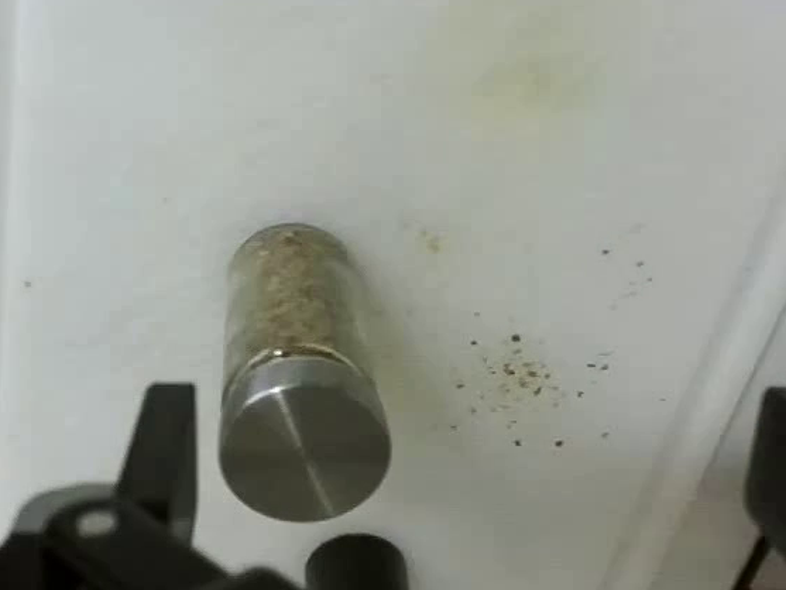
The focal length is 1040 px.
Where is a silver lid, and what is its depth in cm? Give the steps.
Location: (302, 421)
Edges: (219, 438), (388, 438)
Apparent span = 388 − 219 = 169 px
Physical span ≈ 4.3 cm
Distance = focal length × physical span / apparent span = 1040 × 4.3 / 169 = 26.5 cm
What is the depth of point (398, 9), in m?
0.303
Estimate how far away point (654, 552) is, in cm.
41.4
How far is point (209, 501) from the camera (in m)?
0.396
